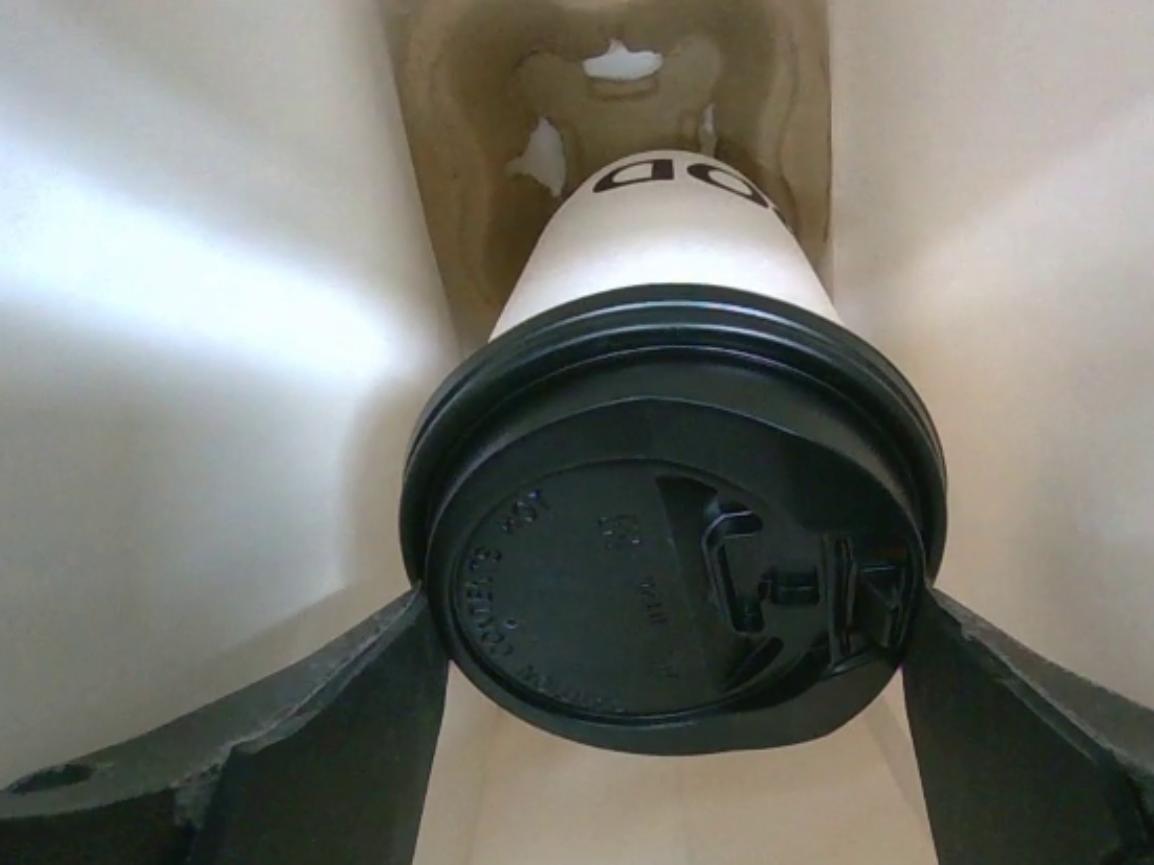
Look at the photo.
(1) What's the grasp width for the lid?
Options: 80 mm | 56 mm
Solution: 80 mm
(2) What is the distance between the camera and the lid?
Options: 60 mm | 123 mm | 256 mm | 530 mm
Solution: 123 mm
